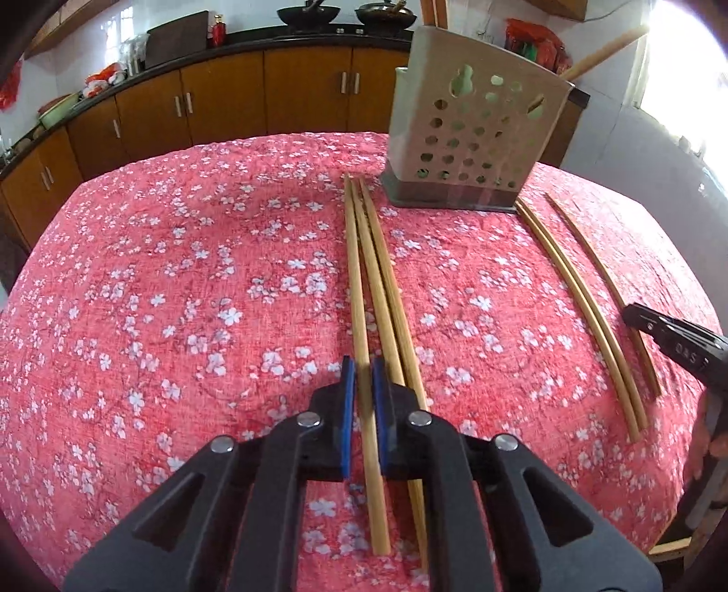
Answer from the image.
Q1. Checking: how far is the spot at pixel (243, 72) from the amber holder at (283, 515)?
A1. I don't see the amber holder anywhere in the frame.

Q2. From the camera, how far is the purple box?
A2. This image doesn't seem to have a purple box in it.

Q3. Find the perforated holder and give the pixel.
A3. (473, 137)

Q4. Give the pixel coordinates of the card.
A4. I don't see a card.

